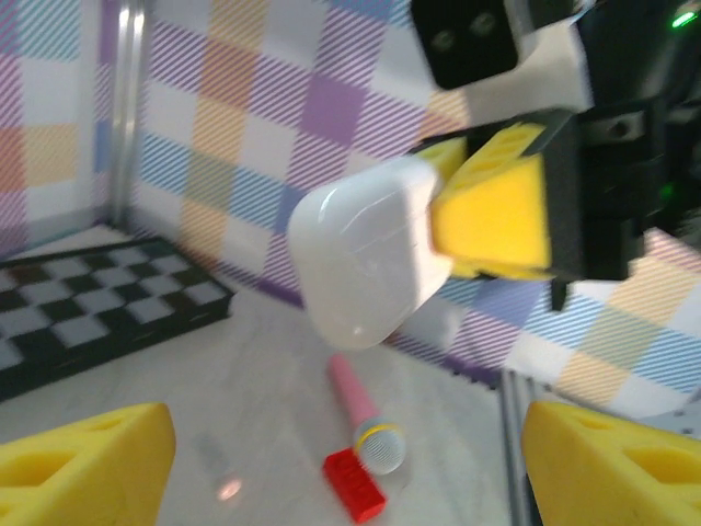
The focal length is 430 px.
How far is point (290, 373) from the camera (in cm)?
54.9
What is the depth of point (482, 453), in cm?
52.5
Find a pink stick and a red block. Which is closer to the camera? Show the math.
Pink stick: at (358, 404), depth: about 49.0 cm
Red block: at (356, 488), depth: about 40.3 cm
Compare the depths: 40.3 < 49.0
Answer: red block
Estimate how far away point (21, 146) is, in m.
0.579
